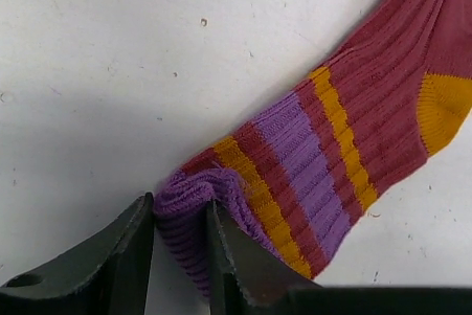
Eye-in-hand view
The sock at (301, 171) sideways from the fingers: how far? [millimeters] Right 51 millimeters.
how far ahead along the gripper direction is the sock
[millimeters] 24 millimeters.
